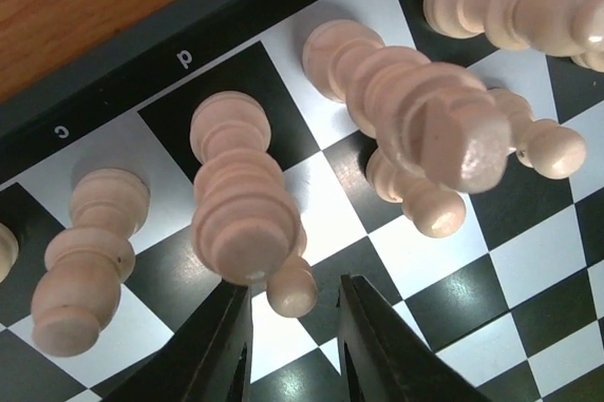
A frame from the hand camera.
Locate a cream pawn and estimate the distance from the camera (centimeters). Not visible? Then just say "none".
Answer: (x=295, y=287), 7.6 cm
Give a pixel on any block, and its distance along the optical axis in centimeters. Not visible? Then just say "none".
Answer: none
